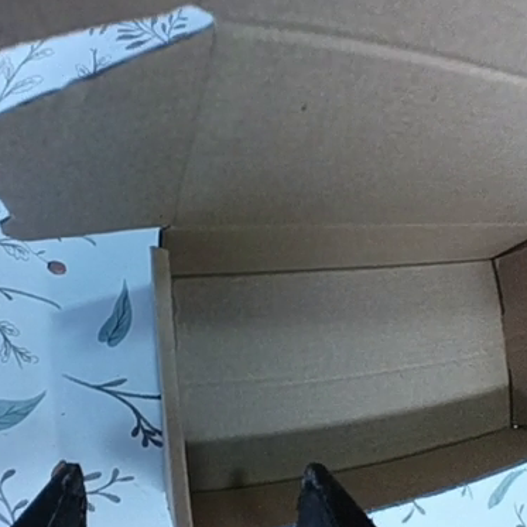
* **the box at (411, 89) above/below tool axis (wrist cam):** 8 centimetres up
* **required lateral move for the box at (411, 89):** Right
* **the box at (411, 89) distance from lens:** 8 centimetres
